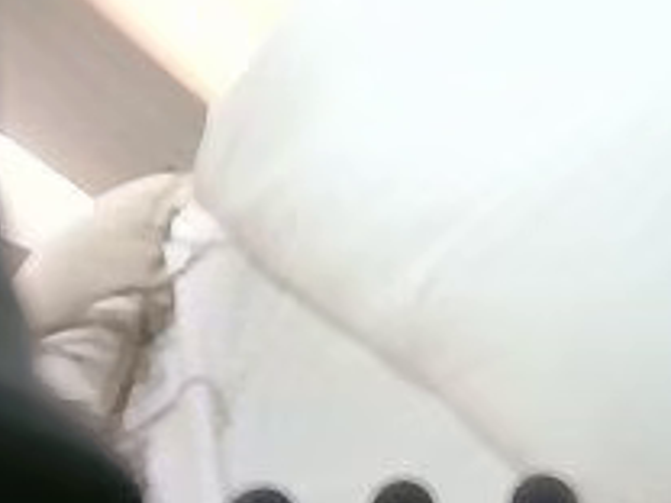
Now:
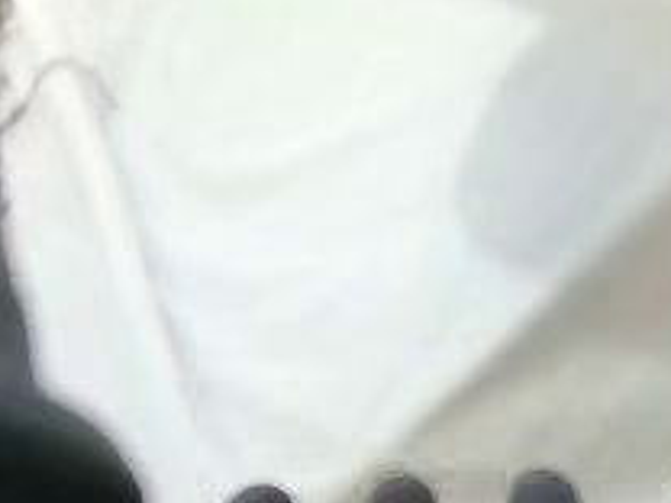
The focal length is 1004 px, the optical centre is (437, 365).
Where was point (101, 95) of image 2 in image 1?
[220, 411]
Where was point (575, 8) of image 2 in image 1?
[494, 434]
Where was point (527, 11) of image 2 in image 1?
[469, 429]
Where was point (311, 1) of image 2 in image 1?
[356, 380]
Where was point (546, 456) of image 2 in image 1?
out of view
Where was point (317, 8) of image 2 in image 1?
[359, 386]
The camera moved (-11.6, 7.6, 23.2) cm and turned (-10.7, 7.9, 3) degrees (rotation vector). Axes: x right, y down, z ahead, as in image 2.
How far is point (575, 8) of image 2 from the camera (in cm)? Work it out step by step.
In image 1: (494, 434)
Lens distortion: small
Without the rotation = (494, 434) rotated by (10.7, -7.9, -3) degrees = (354, 246)
Shift in y = 246 − 8 = 238 px
Pixels from centre = 246 − 365 = -119 px
Depth = (focal length × move down − pixels from centre × move ahead) ÷ shift = (1004 × 7.6 − (-119) × 23.2) ÷ 238 = (7630.4 − (-2760.8)) ÷ 238 = 10391.2 ÷ 238 = 43.7 cm
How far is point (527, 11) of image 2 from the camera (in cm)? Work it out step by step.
In image 1: (469, 429)
Lens distortion: small
Without the rotation = (469, 429) rotated by (10.7, -7.9, -3) degrees = (328, 242)
Shift in y = 242 − 11 = 231 px
Pixels from centre = 242 − 365 = -123 px
Depth = (focal length × move down − pixels from centre × move ahead) ÷ shift = (1004 × 7.6 − (-123) × 23.2) ÷ 231 = (7630.4 − (-2853.6)) ÷ 231 = 10484 ÷ 231 = 45.4 cm
